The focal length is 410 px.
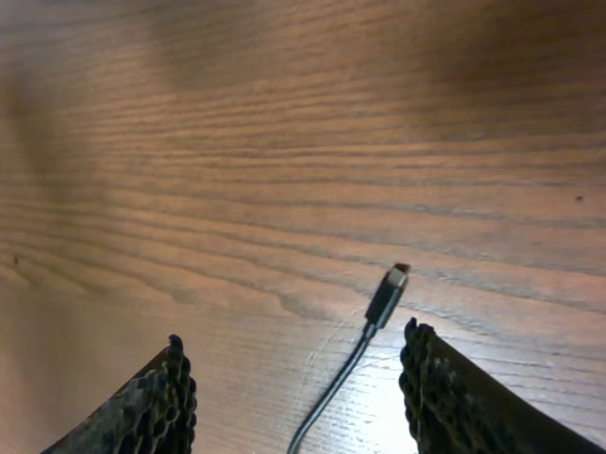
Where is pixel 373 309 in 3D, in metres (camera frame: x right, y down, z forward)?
(0.034, 0.041, 0.204)

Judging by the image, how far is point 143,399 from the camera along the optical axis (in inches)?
2.94

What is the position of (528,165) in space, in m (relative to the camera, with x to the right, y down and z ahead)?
(0.095, -0.026, 0.176)

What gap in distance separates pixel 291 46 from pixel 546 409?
21.1 centimetres

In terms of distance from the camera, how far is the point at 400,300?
0.665 feet

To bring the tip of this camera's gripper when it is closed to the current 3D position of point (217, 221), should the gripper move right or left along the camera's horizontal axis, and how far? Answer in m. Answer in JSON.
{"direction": "left", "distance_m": 0.047}

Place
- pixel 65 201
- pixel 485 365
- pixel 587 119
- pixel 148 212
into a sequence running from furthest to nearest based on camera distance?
pixel 65 201 → pixel 148 212 → pixel 485 365 → pixel 587 119

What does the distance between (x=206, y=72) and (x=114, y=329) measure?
0.19m

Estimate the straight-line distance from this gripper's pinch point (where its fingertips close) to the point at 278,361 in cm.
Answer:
14.6

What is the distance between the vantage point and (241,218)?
0.24 meters

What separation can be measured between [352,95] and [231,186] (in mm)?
86

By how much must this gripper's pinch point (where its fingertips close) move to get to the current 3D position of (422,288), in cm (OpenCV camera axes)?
(6.1, -0.5, 10.3)

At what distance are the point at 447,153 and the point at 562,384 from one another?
4.32 inches

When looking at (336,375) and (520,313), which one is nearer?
(520,313)

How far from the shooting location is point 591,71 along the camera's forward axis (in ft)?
0.54

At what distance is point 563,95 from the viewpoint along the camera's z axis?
16.9 cm

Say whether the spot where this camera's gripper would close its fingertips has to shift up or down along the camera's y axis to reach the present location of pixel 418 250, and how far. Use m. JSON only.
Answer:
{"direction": "up", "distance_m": 0.023}

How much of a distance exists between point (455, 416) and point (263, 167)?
0.18 m

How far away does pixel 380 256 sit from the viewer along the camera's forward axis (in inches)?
8.09

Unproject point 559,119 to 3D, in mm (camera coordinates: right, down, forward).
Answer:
(105, -44, 171)

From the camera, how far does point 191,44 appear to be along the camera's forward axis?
0.804 feet

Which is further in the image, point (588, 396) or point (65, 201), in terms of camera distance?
point (65, 201)

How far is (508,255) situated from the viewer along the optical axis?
182 mm

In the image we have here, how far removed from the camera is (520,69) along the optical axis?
17.5cm

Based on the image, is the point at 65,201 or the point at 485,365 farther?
the point at 65,201

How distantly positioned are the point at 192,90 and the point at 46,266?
197mm

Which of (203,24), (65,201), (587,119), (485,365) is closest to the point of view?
(587,119)
